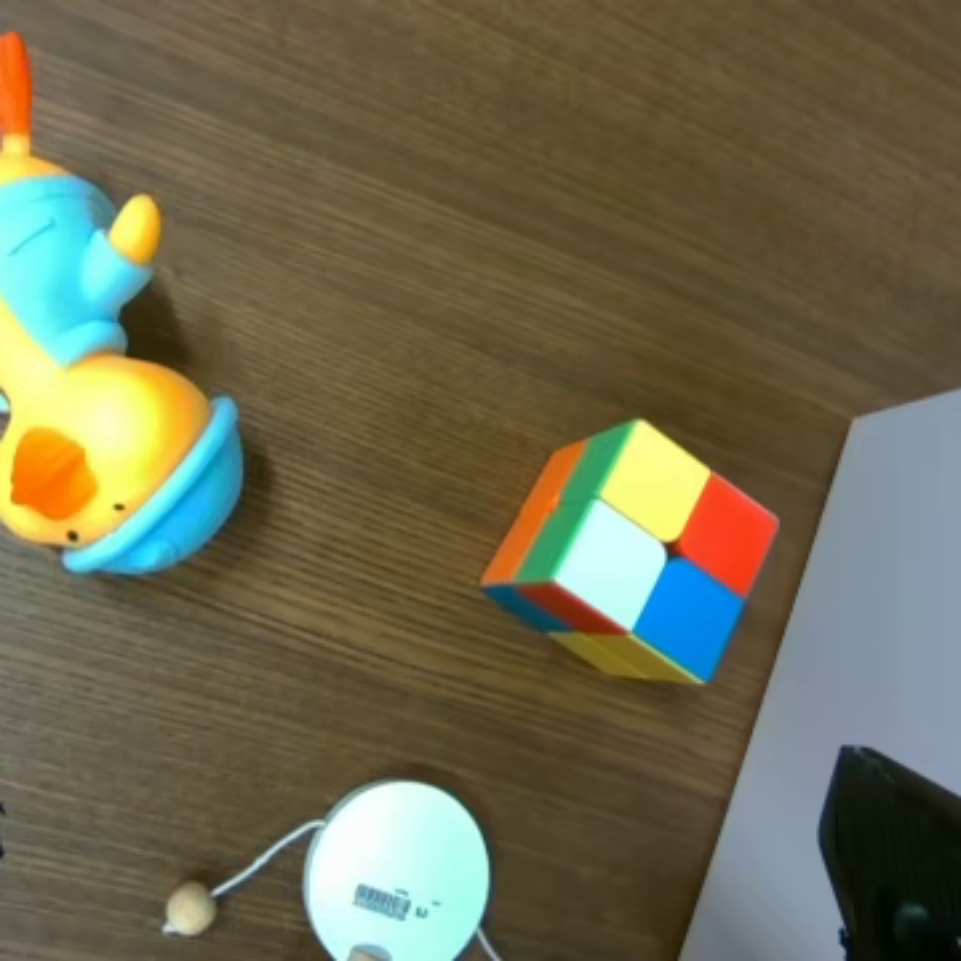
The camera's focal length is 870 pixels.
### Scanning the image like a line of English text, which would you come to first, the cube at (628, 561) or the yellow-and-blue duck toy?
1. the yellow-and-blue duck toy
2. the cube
1. the yellow-and-blue duck toy

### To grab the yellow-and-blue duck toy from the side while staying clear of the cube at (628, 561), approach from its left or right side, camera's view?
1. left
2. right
1. left

